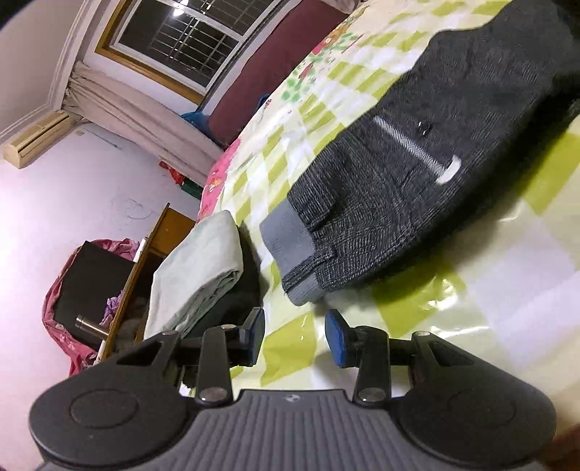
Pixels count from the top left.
estimated depth of the green-and-white checked cover at (x=500, y=275): 103mm
depth at the point at (x=336, y=137): 242mm
the point at (x=77, y=139) vs the point at (x=484, y=269) nearer: the point at (x=484, y=269)
